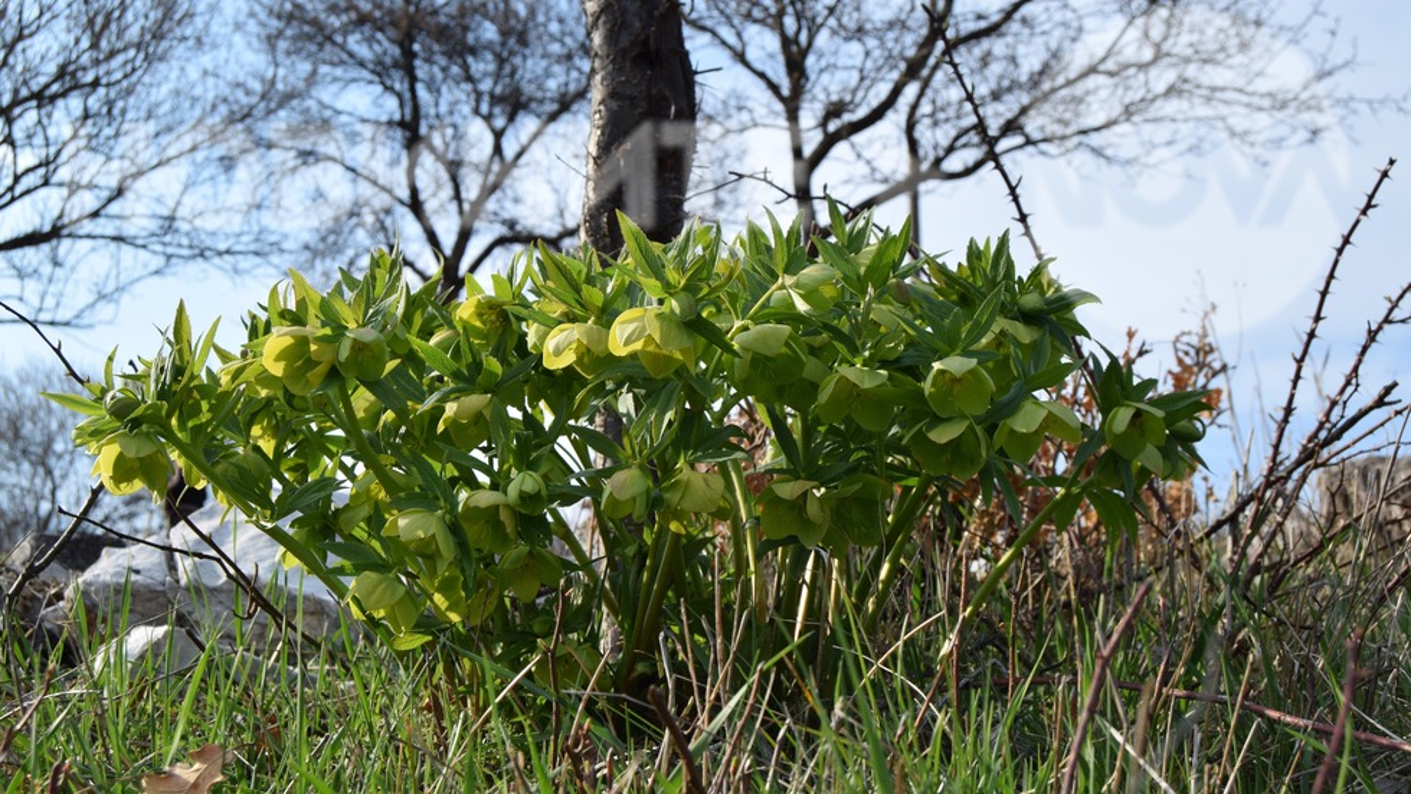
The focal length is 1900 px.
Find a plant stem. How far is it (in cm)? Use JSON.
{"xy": [891, 551], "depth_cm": 115.1}
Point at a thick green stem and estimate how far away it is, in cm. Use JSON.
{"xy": [265, 526], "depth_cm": 110.0}
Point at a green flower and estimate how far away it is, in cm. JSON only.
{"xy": [1037, 428], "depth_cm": 103.8}
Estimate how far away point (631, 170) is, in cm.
150.0
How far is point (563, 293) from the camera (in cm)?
105.8
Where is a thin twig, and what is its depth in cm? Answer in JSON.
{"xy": [1300, 363], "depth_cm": 143.6}
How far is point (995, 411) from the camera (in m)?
1.045
